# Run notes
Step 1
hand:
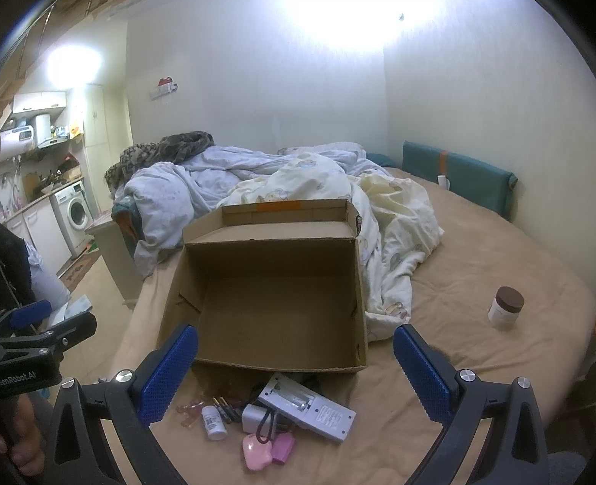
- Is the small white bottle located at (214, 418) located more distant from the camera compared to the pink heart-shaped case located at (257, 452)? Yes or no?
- Yes.
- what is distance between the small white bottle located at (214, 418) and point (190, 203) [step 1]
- About 618 millimeters.
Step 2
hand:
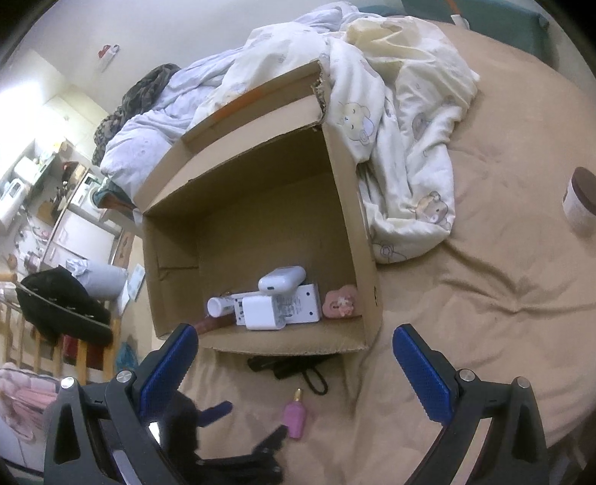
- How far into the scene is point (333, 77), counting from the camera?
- About 256 millimeters.
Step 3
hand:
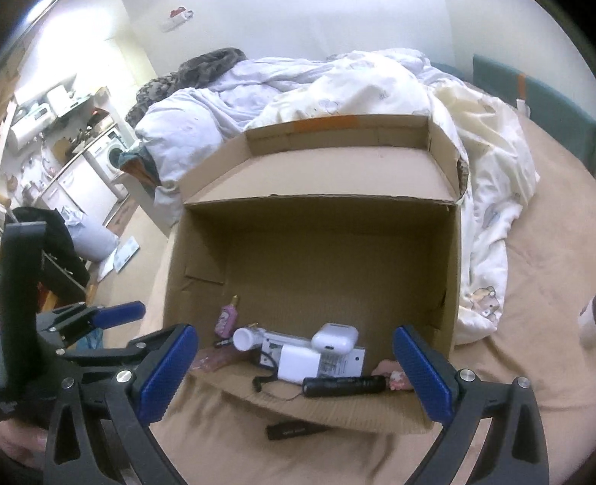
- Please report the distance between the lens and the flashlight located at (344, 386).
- About 190 millimeters.
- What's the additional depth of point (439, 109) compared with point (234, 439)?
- About 77 millimeters.
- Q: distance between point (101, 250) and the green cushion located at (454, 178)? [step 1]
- About 1814 millimeters.
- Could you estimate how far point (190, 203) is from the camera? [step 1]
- About 679 millimeters.
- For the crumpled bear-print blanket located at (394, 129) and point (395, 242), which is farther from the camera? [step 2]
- The crumpled bear-print blanket located at (394, 129).
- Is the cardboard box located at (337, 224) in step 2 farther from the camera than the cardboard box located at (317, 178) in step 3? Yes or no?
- Yes.
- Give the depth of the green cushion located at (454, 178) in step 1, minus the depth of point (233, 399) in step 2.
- 789 millimeters.
